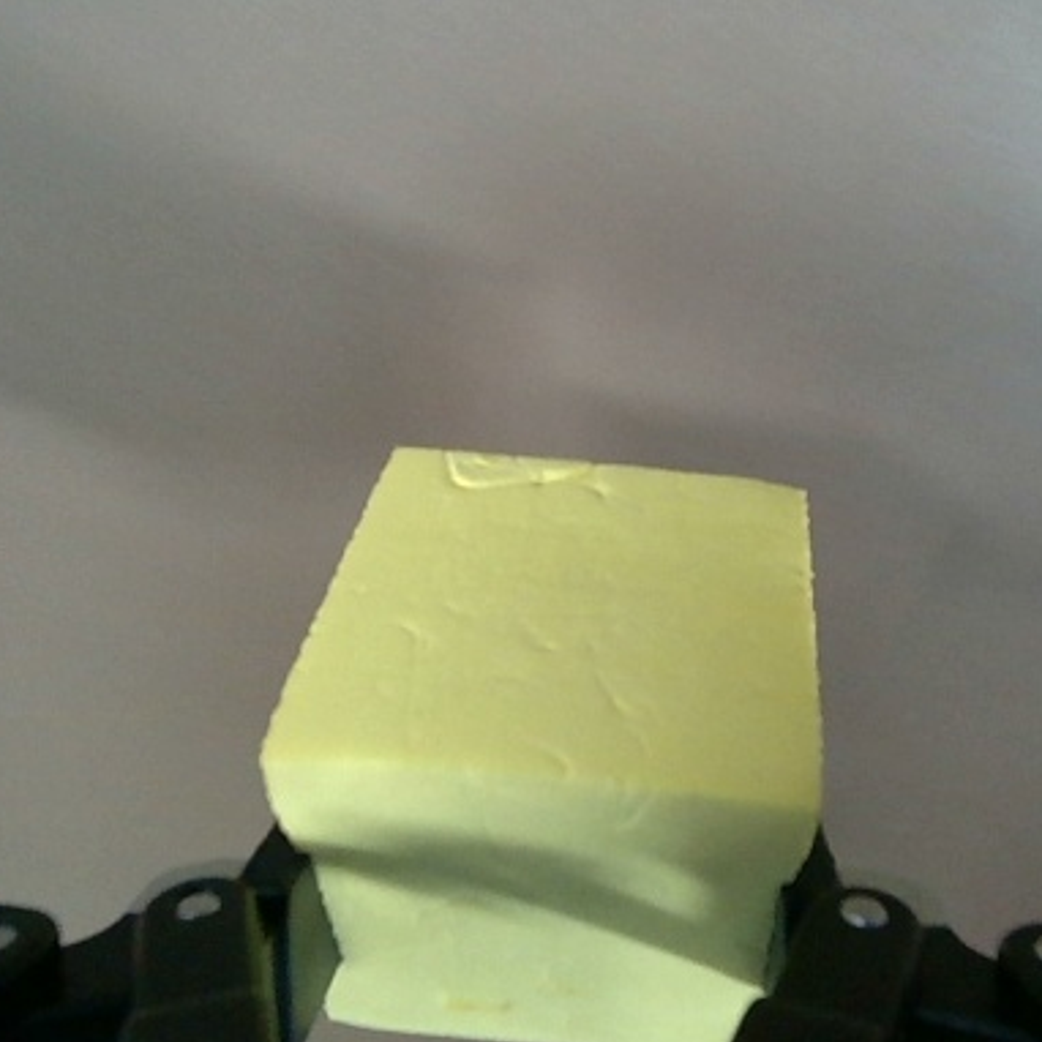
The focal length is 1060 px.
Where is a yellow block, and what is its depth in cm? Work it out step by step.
Pixel: (546, 737)
Edge pixels: (271, 723), (819, 780)
Span in pixels = sqrt((819 - 271)^2 + (780 - 723)^2) = 551 px
Physical span: about 6.1 cm
Distance = focal length * physical span / span in pixels = 1060 * 6.1 / 551 = 11.7 cm
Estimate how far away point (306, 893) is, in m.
0.127
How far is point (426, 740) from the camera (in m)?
0.115
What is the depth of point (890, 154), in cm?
22.6
